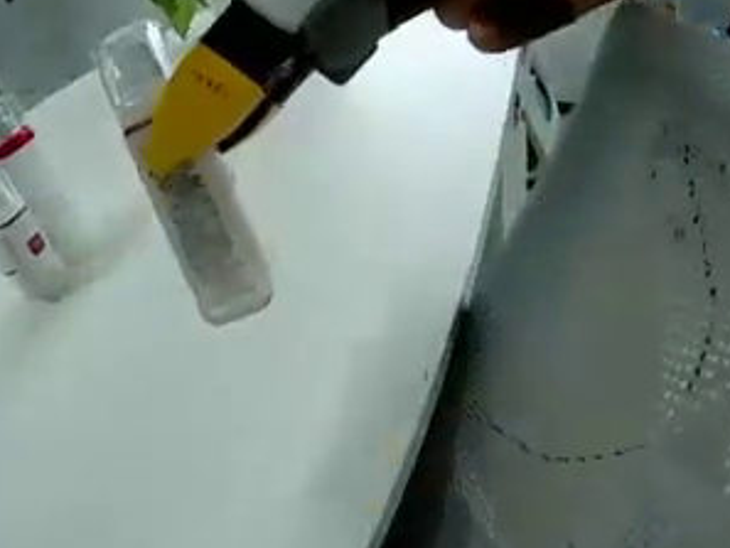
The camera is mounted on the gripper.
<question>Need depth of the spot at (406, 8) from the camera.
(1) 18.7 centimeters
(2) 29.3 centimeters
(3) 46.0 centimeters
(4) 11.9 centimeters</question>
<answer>1</answer>
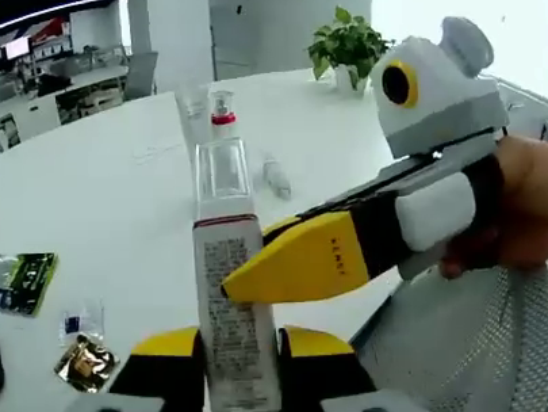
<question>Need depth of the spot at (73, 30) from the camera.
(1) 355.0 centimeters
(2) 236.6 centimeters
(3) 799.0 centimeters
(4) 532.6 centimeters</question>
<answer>1</answer>
